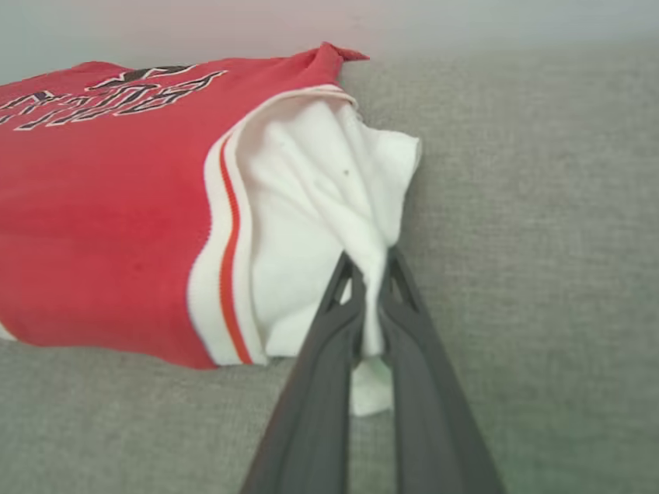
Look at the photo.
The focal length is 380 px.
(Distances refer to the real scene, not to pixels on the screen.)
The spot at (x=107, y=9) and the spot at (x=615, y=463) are 0.495 m apart.
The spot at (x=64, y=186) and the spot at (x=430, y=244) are 0.143 m apart.
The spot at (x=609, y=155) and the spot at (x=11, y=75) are 0.616 m apart.
